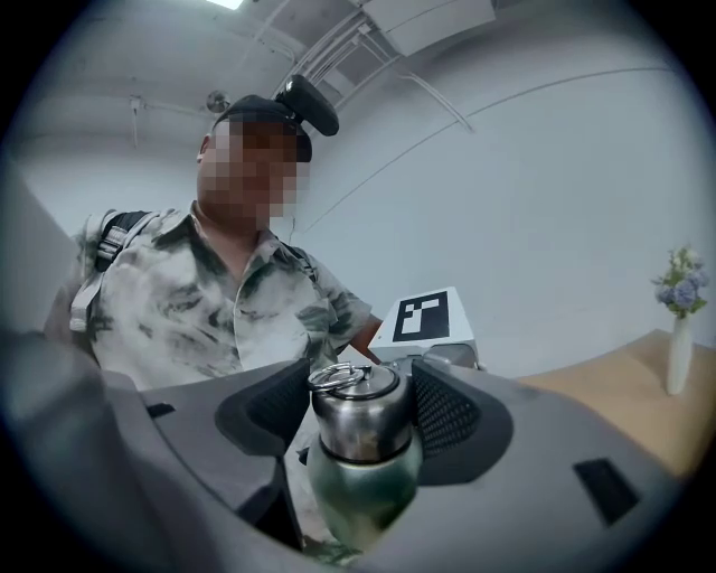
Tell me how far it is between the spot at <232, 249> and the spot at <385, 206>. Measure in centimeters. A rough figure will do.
106 centimeters
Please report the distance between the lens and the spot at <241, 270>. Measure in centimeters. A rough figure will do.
22 centimeters
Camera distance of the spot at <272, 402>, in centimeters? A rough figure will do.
6 centimeters
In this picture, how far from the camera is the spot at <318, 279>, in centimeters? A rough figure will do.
33 centimeters
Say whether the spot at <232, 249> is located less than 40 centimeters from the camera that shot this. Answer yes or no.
yes
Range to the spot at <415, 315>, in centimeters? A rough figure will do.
16 centimeters
